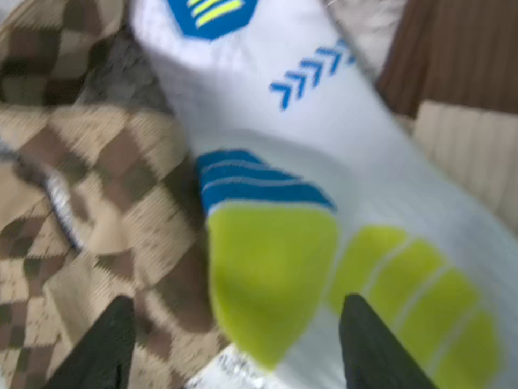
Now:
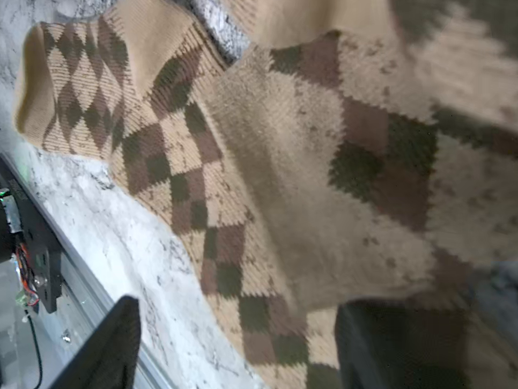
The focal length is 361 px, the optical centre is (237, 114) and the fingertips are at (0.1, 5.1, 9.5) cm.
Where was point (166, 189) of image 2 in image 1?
out of view
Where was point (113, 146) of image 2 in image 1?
out of view
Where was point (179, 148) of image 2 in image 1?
[11, 284]
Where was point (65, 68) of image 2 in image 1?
out of view
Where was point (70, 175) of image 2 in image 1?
out of view
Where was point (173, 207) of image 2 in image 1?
out of view
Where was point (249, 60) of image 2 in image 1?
[84, 259]
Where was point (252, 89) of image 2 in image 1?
[82, 279]
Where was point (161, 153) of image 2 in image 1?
out of view
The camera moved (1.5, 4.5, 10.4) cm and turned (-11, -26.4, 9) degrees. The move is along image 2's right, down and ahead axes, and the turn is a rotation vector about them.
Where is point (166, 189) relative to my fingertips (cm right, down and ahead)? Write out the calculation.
Same point in image 1: out of view, so can't triangulate
Depth by eye: about 16.3 cm
Right of the camera: about -3.2 cm
Down from the camera: about 3.2 cm
From the fingertips = (right, down, depth) - fingertips = (-3.2, 3.2, 16.3) - (0.1, 5.1, 9.5) = (-3.3, -1.9, 6.8) cm
Between the fingers? no
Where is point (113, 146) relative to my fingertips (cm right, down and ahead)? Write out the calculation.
Same point in image 1: out of view, so can't triangulate
Depth by eye: about 18.8 cm
Right of the camera = (x - centre x) * depth / focal length = (113 - 237) * 18.8 / 361 = -6.5 cm
Down from the camera = (y - centre y) * depth / focal length = (146 - 114) * 18.8 / 361 = 1.7 cm
From the fingertips = (right, down, depth) - fingertips = (-6.5, 1.7, 18.8) - (0.1, 5.1, 9.5) = (-6.6, -3.4, 9.3) cm
Between the fingers? no
